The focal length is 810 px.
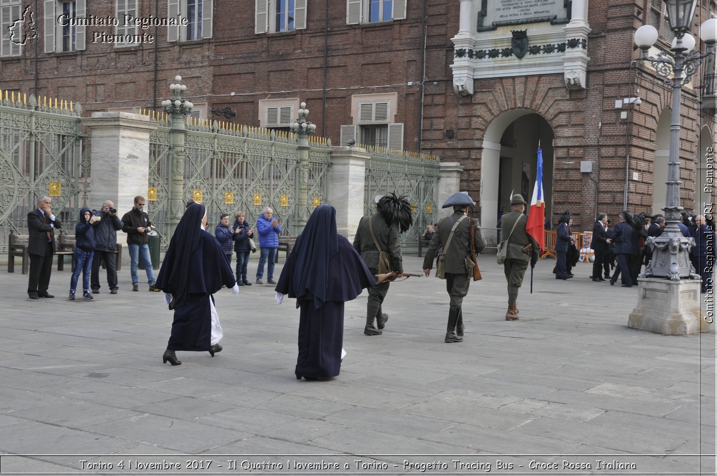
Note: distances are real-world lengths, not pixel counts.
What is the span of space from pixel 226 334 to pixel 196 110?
24006mm

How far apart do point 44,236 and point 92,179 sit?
5.01m

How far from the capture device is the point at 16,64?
118ft

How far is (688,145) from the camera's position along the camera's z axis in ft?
96.2

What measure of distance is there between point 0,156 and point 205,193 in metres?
5.05

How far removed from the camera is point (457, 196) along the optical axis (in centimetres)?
996

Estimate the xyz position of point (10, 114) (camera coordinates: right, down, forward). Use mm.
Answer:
(-7024, -2497, 16266)

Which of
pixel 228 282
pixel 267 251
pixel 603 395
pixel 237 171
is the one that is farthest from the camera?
pixel 237 171

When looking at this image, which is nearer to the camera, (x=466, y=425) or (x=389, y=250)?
(x=466, y=425)

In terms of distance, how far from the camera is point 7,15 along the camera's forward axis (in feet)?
117

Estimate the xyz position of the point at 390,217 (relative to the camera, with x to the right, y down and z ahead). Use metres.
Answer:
(0.40, -0.25, 10.02)

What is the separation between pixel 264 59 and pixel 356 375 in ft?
83.9

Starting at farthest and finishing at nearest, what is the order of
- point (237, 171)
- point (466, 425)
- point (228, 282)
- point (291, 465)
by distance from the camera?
point (237, 171)
point (228, 282)
point (466, 425)
point (291, 465)

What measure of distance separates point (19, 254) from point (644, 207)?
761 inches

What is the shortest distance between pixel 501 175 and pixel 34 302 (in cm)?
2276

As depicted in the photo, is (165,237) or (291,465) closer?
(291,465)

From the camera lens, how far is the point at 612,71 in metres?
25.4

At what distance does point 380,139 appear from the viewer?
98.8 ft

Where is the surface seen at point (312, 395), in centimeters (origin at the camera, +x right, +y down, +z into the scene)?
(-38, 130, 665)

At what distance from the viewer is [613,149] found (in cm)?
2555

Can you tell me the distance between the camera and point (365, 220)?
10305 mm

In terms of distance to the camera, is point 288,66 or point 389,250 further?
point 288,66

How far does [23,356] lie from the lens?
800cm
